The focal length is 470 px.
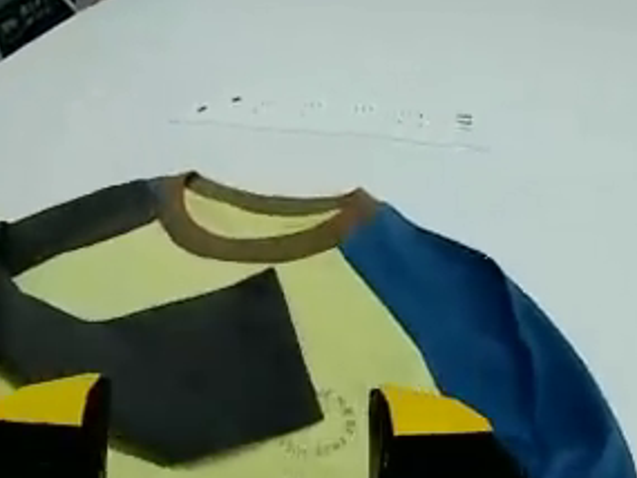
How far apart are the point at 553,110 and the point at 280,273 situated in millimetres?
281

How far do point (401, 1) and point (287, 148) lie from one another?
0.390 metres

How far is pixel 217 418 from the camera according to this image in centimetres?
19.5

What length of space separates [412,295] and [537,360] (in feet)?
0.239

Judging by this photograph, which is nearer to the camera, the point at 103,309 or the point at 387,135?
the point at 103,309

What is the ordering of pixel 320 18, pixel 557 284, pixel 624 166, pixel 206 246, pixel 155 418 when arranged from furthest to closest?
pixel 320 18
pixel 624 166
pixel 206 246
pixel 557 284
pixel 155 418

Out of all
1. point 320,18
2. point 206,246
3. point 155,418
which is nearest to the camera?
point 155,418

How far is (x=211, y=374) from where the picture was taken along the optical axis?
212mm

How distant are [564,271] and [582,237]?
0.110 feet

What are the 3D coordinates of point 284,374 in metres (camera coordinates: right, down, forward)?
(-0.014, 0.062, 0.211)

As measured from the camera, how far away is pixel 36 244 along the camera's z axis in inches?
10.90

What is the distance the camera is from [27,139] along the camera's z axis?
399mm

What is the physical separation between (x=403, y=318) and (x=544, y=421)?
87 mm

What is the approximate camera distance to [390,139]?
347 mm

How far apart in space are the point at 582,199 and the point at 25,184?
43.0cm

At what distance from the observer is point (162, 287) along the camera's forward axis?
252 millimetres

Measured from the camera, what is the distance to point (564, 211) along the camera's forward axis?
0.909 ft

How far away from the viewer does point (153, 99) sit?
432 mm

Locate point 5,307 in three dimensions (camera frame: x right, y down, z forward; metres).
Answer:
(-0.160, 0.041, 0.206)

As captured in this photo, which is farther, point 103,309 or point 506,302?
point 103,309

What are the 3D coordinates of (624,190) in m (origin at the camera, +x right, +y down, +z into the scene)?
(0.221, -0.025, 0.285)

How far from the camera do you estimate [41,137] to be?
0.399 m

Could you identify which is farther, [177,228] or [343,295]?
[177,228]
